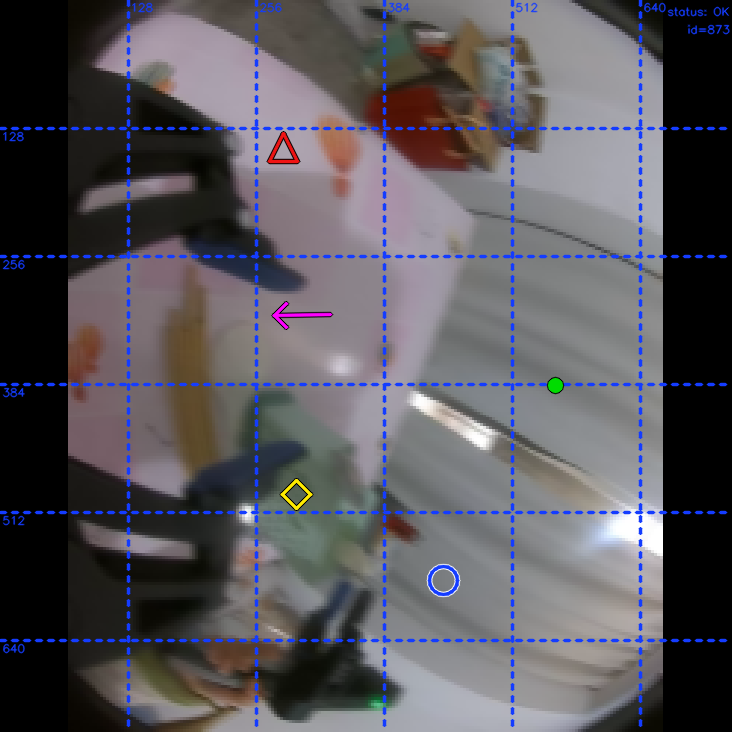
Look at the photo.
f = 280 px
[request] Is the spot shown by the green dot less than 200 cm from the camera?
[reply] yes
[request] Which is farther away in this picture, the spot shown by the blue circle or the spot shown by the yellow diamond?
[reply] The spot shown by the blue circle.
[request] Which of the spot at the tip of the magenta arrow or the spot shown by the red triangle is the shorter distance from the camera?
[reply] The spot shown by the red triangle is closer.
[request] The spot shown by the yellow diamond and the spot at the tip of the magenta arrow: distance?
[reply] approx 17 cm
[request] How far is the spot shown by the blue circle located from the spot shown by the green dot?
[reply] Best guess: 122 cm.
